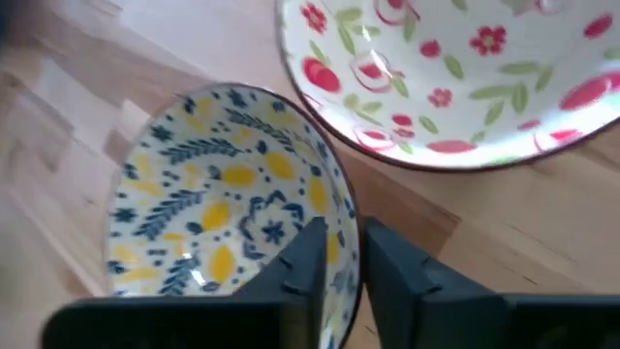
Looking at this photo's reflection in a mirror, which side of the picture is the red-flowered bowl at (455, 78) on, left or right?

left

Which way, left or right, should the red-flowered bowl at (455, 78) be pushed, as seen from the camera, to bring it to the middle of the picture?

left

